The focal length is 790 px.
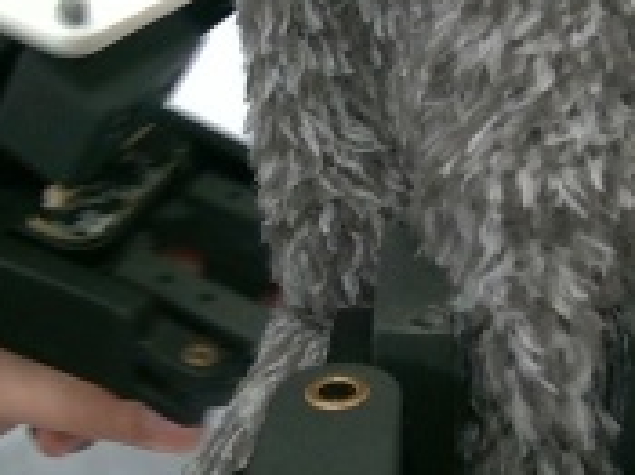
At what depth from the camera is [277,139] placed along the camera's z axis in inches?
4.18

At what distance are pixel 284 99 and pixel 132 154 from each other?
10.2 cm

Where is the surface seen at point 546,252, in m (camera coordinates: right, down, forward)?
(0.024, 0.002, 0.080)

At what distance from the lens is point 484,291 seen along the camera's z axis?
3.25 inches

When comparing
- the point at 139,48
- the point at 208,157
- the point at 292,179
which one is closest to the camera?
the point at 292,179

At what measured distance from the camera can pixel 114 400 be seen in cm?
20.1

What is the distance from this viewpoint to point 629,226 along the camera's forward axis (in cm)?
8.1

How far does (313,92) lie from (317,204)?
1.5 cm

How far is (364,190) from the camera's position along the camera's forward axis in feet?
0.348

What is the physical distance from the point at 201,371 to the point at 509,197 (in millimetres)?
106

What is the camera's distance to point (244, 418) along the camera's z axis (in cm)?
10.6

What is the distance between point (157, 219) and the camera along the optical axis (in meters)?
0.199

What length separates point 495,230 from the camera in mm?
82

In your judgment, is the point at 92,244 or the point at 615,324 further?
the point at 92,244

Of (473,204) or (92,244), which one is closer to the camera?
(473,204)

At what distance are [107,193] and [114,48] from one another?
0.037 m

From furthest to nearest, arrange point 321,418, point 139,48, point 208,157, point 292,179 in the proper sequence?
point 208,157, point 139,48, point 292,179, point 321,418

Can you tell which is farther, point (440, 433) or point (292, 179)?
point (292, 179)

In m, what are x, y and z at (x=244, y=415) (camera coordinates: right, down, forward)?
(-0.009, 0.023, 0.107)

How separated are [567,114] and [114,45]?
11.1 cm

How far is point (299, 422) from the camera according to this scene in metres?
0.069

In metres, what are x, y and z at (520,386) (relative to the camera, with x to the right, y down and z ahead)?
(0.021, 0.015, 0.078)
